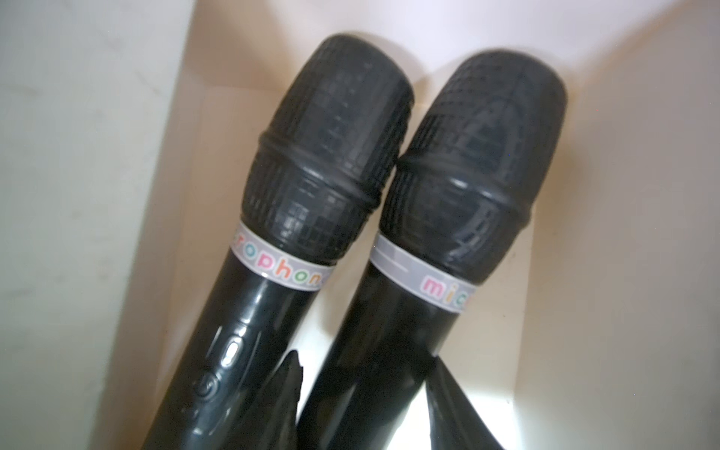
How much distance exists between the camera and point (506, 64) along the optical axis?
7.7 cm

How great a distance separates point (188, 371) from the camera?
93mm

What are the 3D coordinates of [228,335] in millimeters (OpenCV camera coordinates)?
(-50, 38, 93)

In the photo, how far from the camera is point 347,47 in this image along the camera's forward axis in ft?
0.275

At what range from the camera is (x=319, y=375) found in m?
0.104

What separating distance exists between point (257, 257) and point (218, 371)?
1.62 inches

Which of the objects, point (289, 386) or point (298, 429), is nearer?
point (289, 386)

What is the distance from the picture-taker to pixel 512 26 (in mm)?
78

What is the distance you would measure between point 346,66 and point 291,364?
0.314 feet

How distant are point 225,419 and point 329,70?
124 mm

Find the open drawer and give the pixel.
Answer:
(623,195)

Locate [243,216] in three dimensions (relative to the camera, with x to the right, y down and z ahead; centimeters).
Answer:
(-4.5, -0.2, 9.5)

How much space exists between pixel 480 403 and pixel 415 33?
169 mm

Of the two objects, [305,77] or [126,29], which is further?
[305,77]

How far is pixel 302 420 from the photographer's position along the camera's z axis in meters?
0.100

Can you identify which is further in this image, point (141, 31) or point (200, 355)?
point (200, 355)

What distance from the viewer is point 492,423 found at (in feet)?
0.453

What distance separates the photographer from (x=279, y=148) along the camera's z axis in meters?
0.090
